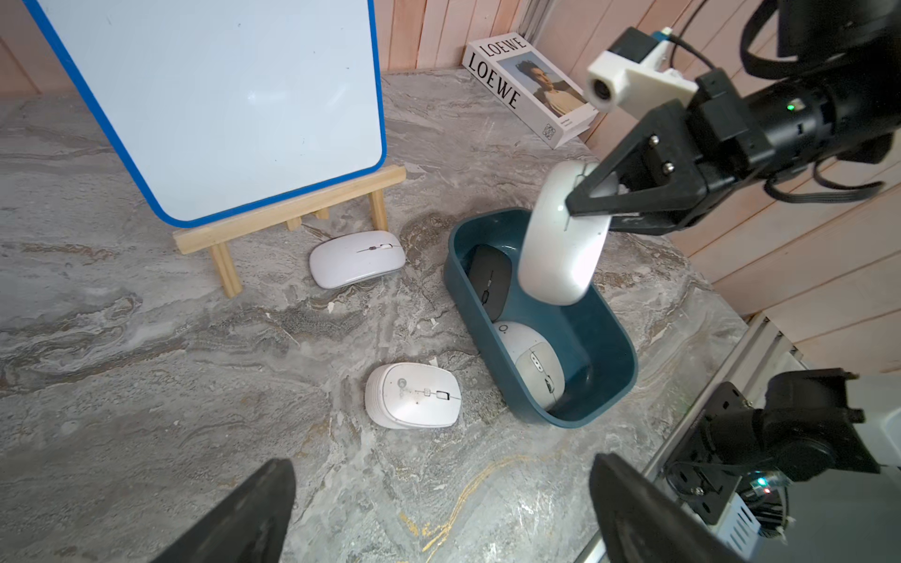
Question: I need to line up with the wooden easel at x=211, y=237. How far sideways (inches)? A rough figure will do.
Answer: left by 7

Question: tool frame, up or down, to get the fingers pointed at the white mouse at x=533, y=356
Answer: down

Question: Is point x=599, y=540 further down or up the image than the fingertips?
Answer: down

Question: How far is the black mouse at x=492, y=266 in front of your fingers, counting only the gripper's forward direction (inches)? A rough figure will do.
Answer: 12

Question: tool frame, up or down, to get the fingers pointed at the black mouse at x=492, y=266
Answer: down

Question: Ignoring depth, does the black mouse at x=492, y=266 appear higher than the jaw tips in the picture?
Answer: yes

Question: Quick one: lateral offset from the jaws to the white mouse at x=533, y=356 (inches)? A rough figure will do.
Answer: right by 4

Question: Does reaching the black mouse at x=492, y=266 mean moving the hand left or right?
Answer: right

